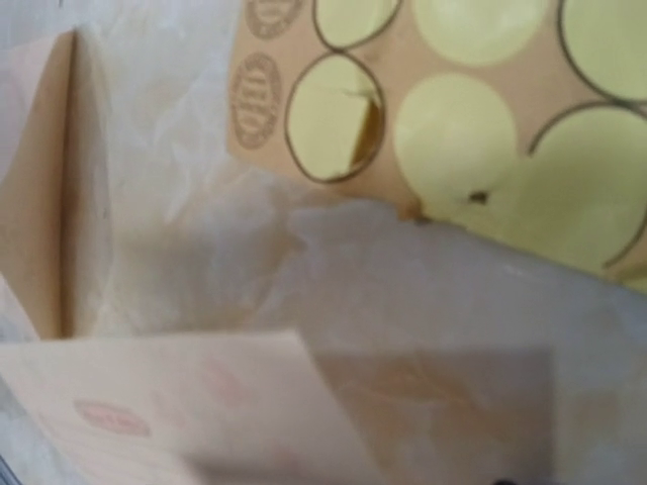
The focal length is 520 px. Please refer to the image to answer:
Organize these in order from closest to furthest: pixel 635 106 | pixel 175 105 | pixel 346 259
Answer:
pixel 635 106 < pixel 346 259 < pixel 175 105

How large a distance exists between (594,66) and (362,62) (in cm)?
4.6

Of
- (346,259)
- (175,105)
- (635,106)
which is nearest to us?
(635,106)

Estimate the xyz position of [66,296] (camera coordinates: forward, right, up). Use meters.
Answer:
(0.226, -0.118, -0.025)

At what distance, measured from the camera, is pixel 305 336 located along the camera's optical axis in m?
0.129

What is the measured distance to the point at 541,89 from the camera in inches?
3.26

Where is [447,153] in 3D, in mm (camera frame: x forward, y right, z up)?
(96, 25, 17)

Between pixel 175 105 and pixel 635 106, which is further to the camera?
pixel 175 105

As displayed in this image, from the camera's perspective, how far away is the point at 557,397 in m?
0.089

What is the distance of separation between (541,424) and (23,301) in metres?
0.203

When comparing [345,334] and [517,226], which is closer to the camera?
[517,226]

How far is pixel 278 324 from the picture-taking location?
0.135 meters

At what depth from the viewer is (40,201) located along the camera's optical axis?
208 mm

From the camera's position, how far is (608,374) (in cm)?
8.3

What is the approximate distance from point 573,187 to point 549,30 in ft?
0.089

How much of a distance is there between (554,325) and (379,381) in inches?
1.68

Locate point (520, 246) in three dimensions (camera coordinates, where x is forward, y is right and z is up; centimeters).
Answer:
(9.1, 3.7, -0.1)

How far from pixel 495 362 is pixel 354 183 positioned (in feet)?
0.155

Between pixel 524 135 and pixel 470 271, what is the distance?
28 mm

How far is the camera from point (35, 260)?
20.8 cm

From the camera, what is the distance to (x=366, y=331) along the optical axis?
117 mm

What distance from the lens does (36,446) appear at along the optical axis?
0.279 metres

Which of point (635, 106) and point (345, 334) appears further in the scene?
point (345, 334)
